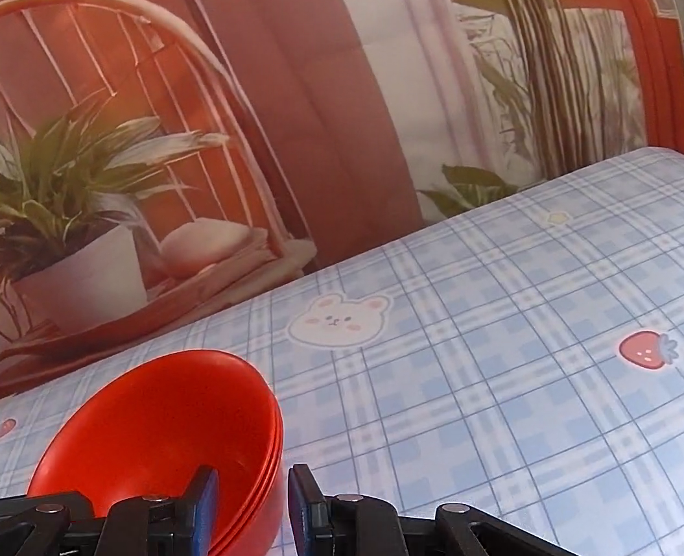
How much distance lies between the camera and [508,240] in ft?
1.01

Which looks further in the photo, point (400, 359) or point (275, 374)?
point (275, 374)

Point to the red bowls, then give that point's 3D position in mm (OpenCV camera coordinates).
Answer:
[169, 435], at (-71, 65, 185)

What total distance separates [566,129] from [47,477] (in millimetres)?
523

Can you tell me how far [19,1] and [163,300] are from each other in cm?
32.6

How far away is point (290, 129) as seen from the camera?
0.42 metres

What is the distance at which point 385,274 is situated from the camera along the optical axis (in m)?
0.32

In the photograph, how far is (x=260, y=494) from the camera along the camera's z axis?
12.8 centimetres

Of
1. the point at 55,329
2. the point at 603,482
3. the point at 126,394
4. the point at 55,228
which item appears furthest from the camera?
the point at 55,329

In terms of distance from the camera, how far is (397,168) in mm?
458

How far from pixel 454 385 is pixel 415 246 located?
0.14 metres

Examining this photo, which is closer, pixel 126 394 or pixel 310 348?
pixel 126 394

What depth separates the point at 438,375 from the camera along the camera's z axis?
0.753 ft

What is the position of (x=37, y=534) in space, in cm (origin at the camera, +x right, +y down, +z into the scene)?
(-5.2, 4.4, 6.3)

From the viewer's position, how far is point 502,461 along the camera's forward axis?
17.9 cm

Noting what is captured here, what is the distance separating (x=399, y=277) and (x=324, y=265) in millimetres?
193

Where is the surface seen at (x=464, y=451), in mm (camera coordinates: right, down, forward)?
(53, 70, 190)

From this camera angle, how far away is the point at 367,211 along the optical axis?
47.7cm
